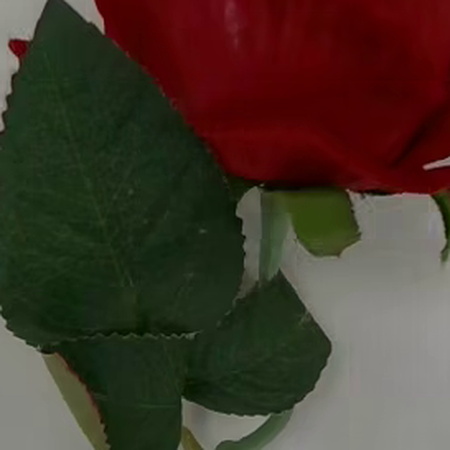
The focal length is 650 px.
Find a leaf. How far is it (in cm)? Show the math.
Pixel: (98, 195)
Edge pixels: (96, 29), (125, 329)
Size in the image = √((125 − 96)² + (329 − 29)²) = 301 px
True size ≈ 5.1 cm
Distance from the camera = focal length × true size / size in the image = 650 × 5.1 / 301 = 11.0 cm
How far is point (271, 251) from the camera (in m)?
0.138
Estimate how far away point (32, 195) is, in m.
0.101
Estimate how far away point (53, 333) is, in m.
0.107
